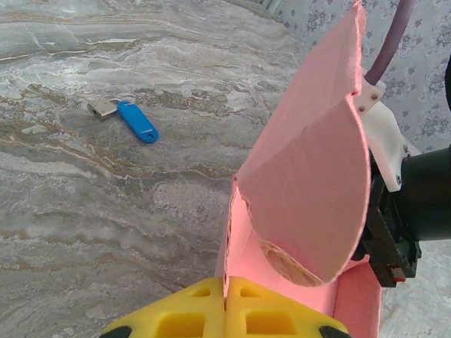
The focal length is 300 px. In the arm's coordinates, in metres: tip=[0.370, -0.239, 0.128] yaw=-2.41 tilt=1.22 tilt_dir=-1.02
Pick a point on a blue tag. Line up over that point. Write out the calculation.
Blue tag: at (137, 123)
Going straight down, the gripper lands at: (223, 296)
Offset right in the image ≈ -0.038 m
Offset up in the image ≈ 0.184 m
Image right, in the arm's axes = (cos(yaw), sin(yaw)) = (cos(-2.41), sin(-2.41)) = (-0.744, -0.668)
Image up, in the arm's axes = (-sin(yaw), cos(yaw)) = (0.668, -0.744)
Move = offset right × image right + offset up × image up = -0.038 × (-0.744, -0.668) + 0.184 × (0.668, -0.744) = (0.151, -0.112) m
Target = tip + move = (0.370, -0.239) + (0.151, -0.112) = (0.521, -0.351) m
Length of the move = √(0.151² + (-0.112)²) = 0.188 m
Lined up before moving (within 0.02 m)? 0.188 ≥ 0.02, so no
